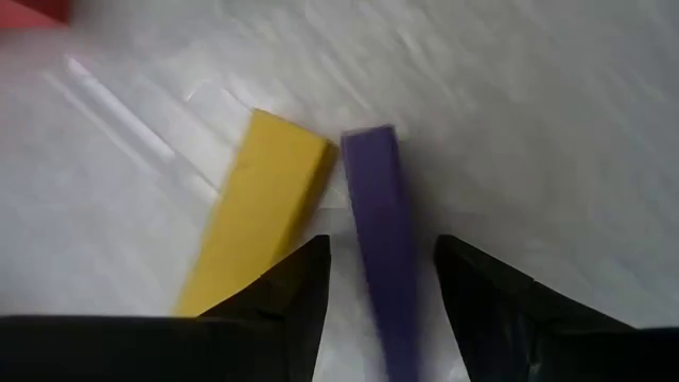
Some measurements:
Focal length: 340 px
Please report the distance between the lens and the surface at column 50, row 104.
I'd say 125 millimetres.

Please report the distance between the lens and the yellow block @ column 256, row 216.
I'd say 99 millimetres.

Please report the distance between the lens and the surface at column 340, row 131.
I'd say 110 millimetres.

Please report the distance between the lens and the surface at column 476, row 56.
I'd say 103 millimetres.

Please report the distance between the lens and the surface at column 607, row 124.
I'd say 99 millimetres.

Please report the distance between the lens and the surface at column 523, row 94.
I'd say 102 millimetres.

